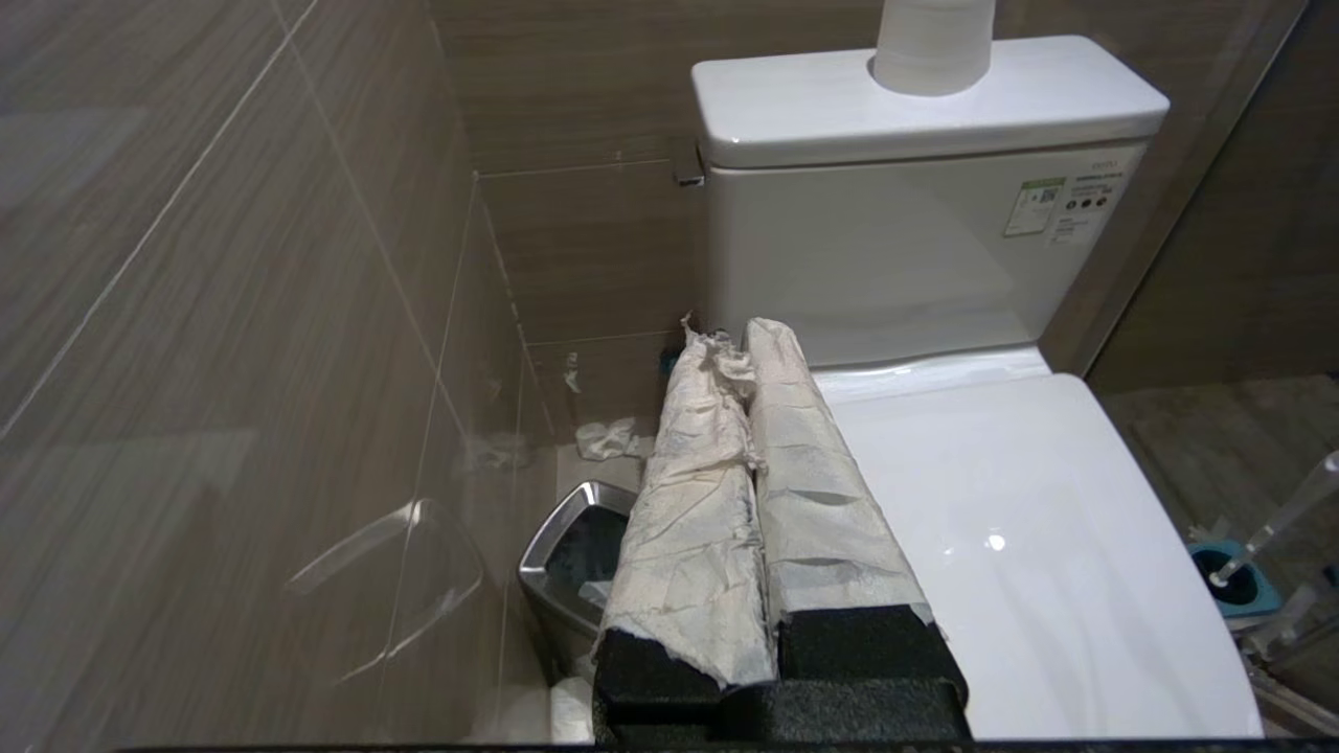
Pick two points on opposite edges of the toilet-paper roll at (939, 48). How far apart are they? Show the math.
Real size ≈ 10.5 cm
Endpoints: (878, 48), (990, 48)
Size in pixels = 990 - 878 = 112 px
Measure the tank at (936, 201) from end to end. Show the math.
Real size ≈ 41.1 cm
Endpoints: (709, 217), (1124, 189)
Size in pixels = sqrt((1124 - 709)^2 + (217 - 189)^2) = 416 px
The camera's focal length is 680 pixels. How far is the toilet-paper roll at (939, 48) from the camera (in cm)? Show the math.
Depth = focal length * real size / size in pixels = 680 * 10.5 / 112 = 63.8 cm
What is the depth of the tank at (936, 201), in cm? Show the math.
Depth = focal length * real size / size in pixels = 680 * 41.1 / 416 = 67.2 cm
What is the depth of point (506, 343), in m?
0.975
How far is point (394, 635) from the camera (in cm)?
48.8
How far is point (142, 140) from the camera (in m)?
0.276
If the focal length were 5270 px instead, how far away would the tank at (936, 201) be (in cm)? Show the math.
Depth = focal length * real size / size in pixels = 5270 * 41.1 / 416 = 520.7 cm
